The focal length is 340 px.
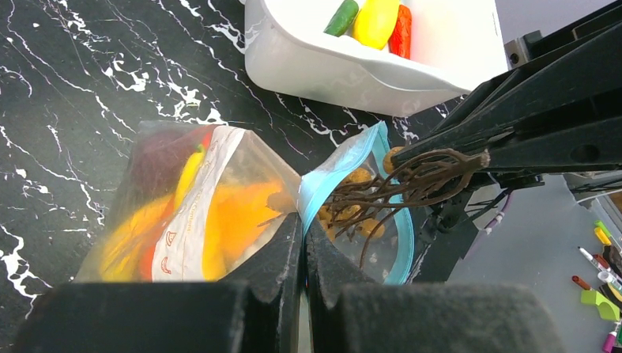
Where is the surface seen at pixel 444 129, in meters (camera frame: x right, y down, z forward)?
(0.072, -0.025, 0.183)

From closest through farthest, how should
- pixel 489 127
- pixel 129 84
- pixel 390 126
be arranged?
pixel 489 127
pixel 129 84
pixel 390 126

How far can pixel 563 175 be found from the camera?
710 mm

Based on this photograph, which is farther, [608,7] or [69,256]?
[69,256]

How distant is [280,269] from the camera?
0.277 feet

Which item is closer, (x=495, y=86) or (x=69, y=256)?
(x=495, y=86)

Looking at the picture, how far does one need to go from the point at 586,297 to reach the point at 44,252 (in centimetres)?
83.6

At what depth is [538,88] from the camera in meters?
0.139

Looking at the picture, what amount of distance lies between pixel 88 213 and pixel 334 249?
29.4 centimetres

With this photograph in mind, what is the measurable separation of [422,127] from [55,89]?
1.550ft

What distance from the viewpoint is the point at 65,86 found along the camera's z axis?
0.321m

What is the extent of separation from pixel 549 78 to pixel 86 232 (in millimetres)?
352

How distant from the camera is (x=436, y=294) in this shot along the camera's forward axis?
0.110ft

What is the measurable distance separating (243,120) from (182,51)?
0.103m

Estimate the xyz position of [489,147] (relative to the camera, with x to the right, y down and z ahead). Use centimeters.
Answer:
(8.3, -1.3, 15.9)

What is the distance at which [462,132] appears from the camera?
15.9 cm

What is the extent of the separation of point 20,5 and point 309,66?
11.06 inches

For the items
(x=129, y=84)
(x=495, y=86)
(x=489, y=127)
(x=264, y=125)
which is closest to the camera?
(x=489, y=127)

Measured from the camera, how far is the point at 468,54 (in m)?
0.448

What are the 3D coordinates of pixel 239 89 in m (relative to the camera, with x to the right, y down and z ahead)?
(-0.084, -0.104, 0.406)

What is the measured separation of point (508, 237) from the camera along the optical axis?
57.7 cm

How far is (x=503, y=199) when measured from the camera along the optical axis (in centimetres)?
59.0
